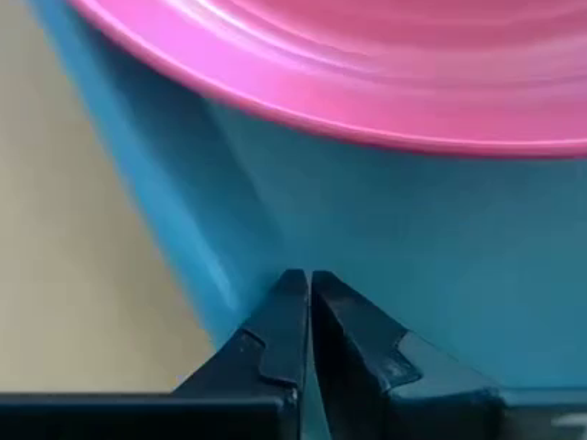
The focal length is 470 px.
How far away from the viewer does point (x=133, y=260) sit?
around 5.1 in
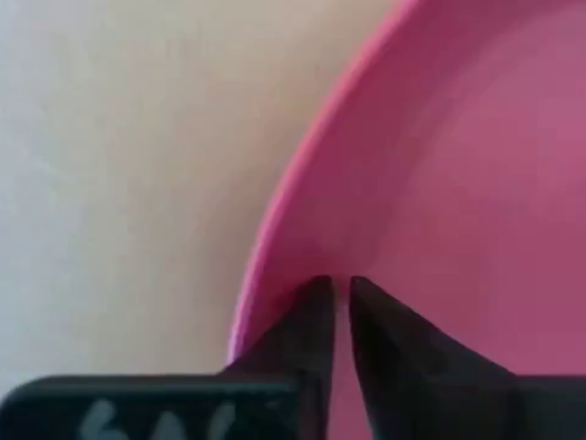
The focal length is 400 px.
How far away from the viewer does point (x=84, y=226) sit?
around 4.1 in
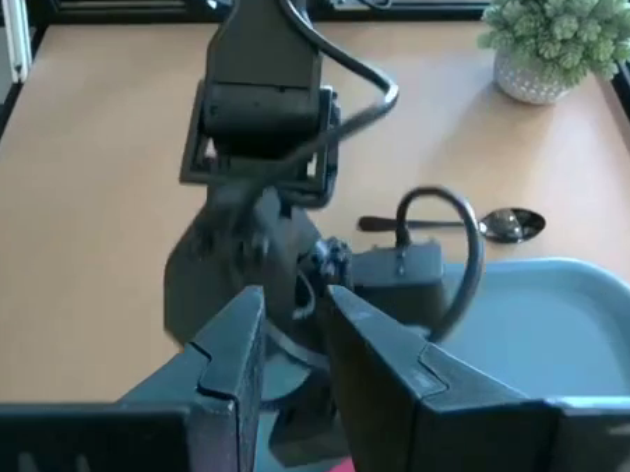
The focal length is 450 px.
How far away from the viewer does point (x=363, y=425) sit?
around 3.2 in
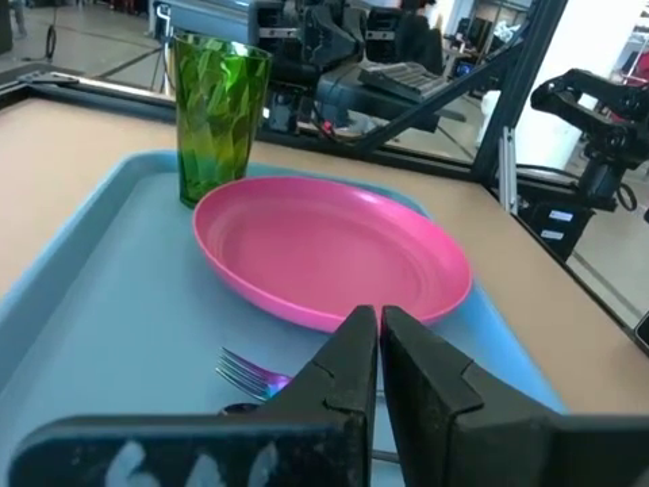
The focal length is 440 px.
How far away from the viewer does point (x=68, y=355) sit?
around 10.5 in
